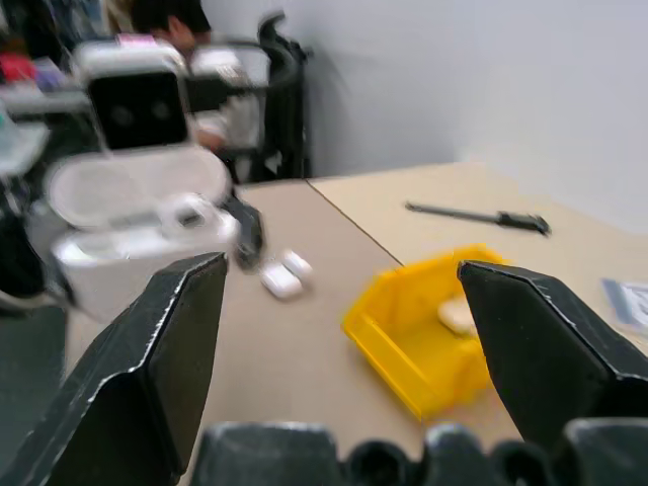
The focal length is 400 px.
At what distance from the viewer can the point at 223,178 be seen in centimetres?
19.1

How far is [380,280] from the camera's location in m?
0.354

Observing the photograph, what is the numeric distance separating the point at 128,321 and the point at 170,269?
0.018m

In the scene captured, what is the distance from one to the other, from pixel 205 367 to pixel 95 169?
0.437 ft

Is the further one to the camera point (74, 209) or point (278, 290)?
point (278, 290)

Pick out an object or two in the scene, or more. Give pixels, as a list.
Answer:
- person [167, 14]

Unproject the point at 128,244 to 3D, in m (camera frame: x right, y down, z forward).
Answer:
(-0.076, 0.001, 0.159)

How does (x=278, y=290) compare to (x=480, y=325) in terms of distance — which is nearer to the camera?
(x=480, y=325)

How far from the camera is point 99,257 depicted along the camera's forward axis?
152 mm

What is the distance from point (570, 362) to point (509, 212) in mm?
695

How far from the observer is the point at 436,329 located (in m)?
0.408

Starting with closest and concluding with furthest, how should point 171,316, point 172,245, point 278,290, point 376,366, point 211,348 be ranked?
point 171,316 → point 211,348 → point 172,245 → point 376,366 → point 278,290

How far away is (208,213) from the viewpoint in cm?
16.7

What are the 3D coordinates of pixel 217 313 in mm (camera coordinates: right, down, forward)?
(-24, 17, 93)

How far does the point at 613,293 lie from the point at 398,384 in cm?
34.3

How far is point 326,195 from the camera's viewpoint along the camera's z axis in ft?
2.381

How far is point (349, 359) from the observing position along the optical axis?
37.6 centimetres

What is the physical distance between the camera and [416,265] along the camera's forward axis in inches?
14.79
